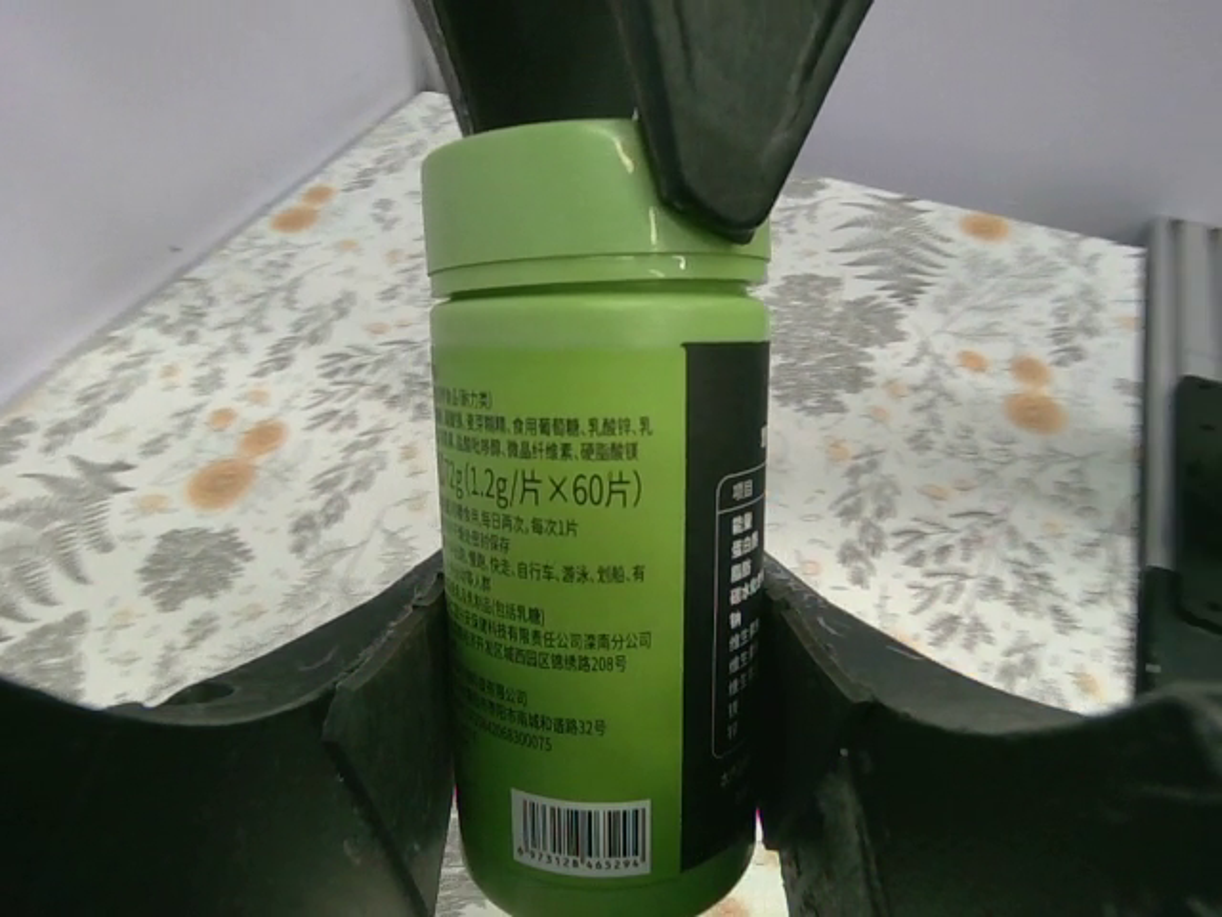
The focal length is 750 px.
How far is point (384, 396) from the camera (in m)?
0.512
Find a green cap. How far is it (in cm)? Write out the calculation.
Position in the image: (531, 205)
Opposite edges: (591, 122), (598, 282)
Span in pixels = √((598 - 591)² + (282 - 122)²) = 160 px
True span ≈ 1.9 cm
Distance = focal length × true span / span in pixels = 750 × 1.9 / 160 = 8.9 cm
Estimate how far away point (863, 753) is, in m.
0.073
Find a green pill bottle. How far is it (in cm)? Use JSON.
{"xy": [600, 333], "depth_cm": 9.1}
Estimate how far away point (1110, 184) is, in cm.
63.5
